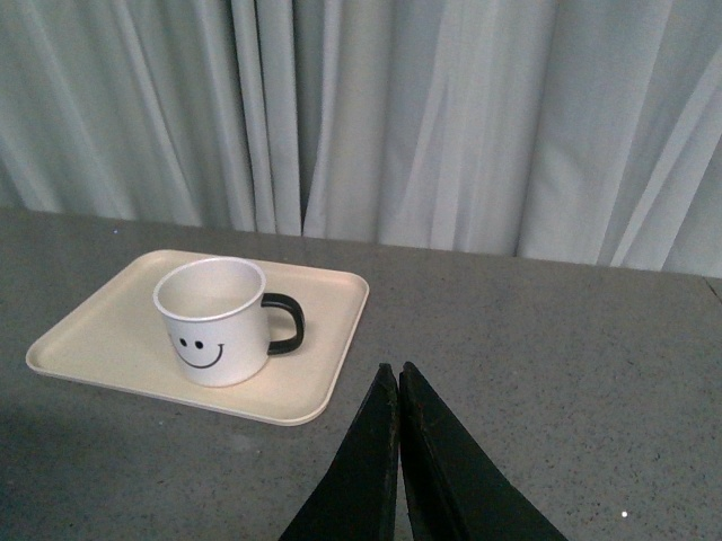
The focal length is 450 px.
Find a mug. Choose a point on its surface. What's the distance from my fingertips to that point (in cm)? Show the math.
Where the fingertips would meet: at (396, 376), depth ≈ 10.0 cm
Mug: at (211, 301), depth ≈ 45.0 cm
Ahead = object depth − fingertip depth = 45.0 − 10.0 = 35.0 cm
Right of the fingertips ≈ -15.8 cm
Down from the fingertips ≈ 0.3 cm
Straight-line distance = √(ahead² + right² + down²) = √(35.0² + (-15.8)² + 0.3²) = 38.4 cm
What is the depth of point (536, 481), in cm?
33.1
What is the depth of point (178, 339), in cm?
37.4
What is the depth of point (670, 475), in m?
0.335
